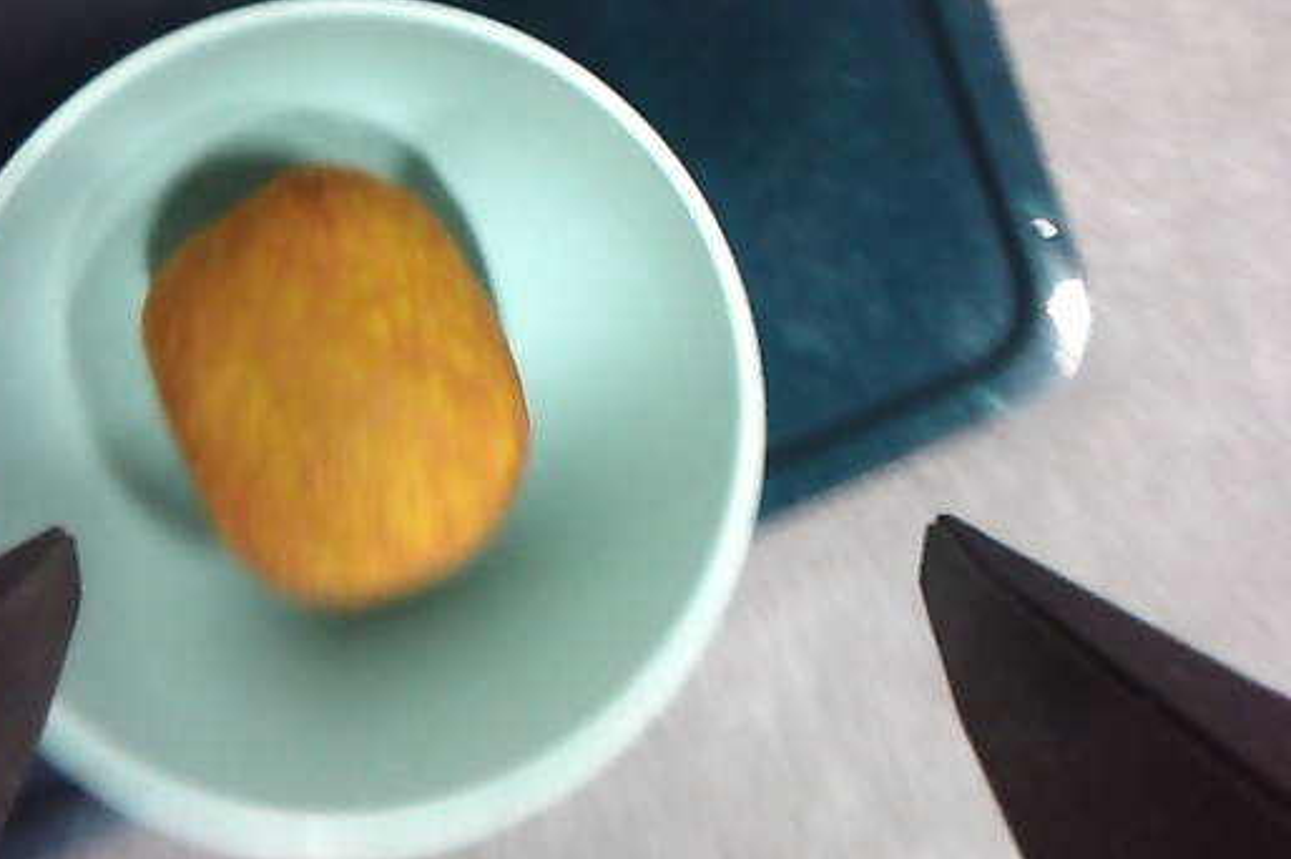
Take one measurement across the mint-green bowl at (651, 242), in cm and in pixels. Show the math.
Real span ~ 12.8 cm
Endpoints: (113, 65), (574, 790)
Apparent span = sqrt((574 - 113)**2 + (790 - 65)**2) = 859 px
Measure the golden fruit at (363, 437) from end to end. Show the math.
Real span ~ 6.9 cm
Endpoints: (252, 193), (429, 582)
Apparent span = sqrt((429 - 252)**2 + (582 - 193)**2) = 427 px
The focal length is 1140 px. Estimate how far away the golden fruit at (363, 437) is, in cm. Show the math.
Distance = focal length * real span / apparent span = 1140 * 6.9 / 427 = 18.4 cm
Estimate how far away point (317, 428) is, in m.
0.175
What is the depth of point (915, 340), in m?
0.244
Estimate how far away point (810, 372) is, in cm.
24.0
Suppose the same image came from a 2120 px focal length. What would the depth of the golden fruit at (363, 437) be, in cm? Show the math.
Distance = focal length * real span / apparent span = 2120 * 6.9 / 427 = 34.3 cm
